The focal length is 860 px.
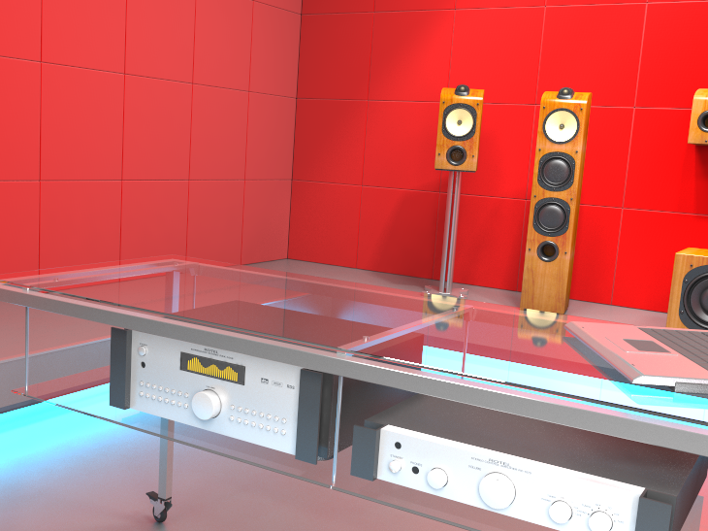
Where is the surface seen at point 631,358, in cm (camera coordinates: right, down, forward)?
(38, 13, 120)

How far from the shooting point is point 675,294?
3776 millimetres

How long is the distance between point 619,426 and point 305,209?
441 centimetres

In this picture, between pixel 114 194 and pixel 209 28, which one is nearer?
pixel 114 194

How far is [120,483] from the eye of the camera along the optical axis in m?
2.37

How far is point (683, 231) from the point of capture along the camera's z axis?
4321 mm

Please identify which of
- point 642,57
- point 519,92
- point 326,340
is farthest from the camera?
point 519,92

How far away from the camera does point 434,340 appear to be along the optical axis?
131cm

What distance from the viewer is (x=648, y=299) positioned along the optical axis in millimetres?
4425

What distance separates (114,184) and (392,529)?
2.45 metres

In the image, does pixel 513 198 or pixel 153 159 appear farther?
pixel 513 198

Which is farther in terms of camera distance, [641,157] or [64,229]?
[641,157]

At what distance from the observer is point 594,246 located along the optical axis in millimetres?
4532

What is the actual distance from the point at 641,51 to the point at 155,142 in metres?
2.44

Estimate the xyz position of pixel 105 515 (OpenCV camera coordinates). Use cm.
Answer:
(-64, 64, 217)

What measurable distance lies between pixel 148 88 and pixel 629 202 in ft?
8.08

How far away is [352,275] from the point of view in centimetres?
495

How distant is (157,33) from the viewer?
165 inches

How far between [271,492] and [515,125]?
2882mm

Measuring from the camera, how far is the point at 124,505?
7.34 ft

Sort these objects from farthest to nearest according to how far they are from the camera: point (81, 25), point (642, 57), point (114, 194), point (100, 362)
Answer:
point (642, 57), point (114, 194), point (81, 25), point (100, 362)

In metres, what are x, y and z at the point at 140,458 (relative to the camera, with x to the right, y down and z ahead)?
(-0.65, 0.59, 2.57)

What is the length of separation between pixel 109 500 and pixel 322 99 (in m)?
3.43
